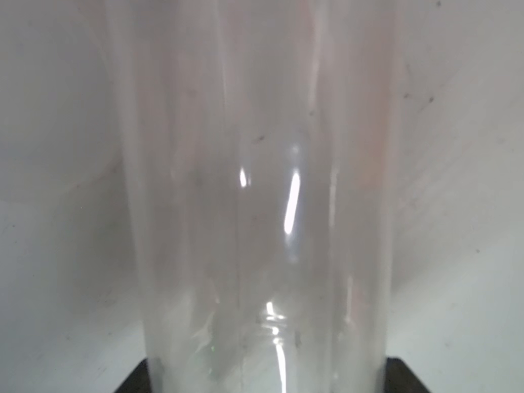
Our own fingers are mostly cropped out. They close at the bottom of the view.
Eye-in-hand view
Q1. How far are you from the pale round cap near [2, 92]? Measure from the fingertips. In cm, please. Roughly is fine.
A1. 11cm

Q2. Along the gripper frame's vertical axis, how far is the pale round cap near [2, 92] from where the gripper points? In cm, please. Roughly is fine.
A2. up 6cm

